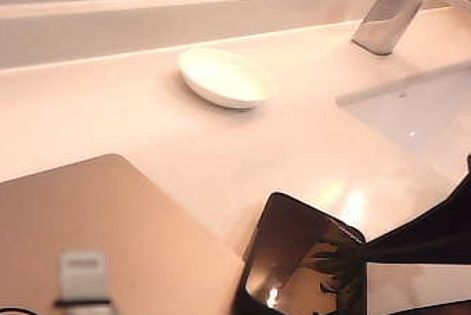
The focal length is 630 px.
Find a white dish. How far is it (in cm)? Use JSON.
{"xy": [225, 78], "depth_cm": 65.7}
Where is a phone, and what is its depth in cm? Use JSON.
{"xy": [302, 290], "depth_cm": 38.8}
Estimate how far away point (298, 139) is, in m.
0.607
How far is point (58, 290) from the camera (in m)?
0.349
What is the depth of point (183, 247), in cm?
40.5
